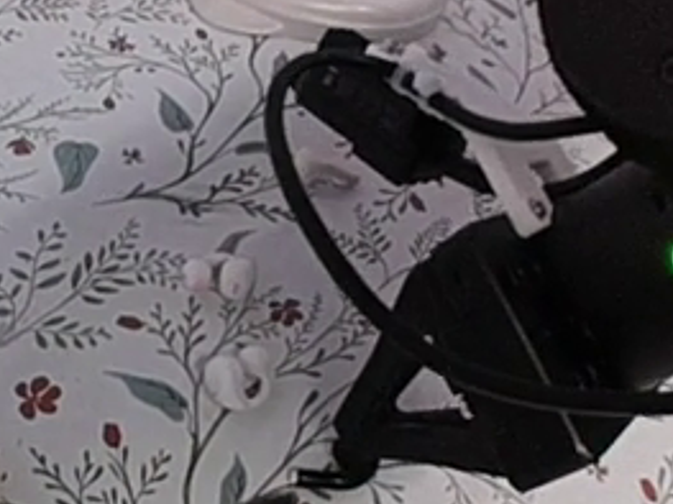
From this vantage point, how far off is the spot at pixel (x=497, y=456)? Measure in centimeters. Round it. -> 23 cm
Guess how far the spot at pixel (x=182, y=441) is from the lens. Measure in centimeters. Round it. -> 29 cm
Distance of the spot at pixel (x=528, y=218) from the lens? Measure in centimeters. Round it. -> 22 cm
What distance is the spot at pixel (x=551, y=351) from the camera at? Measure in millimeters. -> 210 mm
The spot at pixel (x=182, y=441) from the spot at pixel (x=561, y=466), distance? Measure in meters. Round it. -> 0.14 m
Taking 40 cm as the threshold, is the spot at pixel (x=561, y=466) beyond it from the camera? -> no
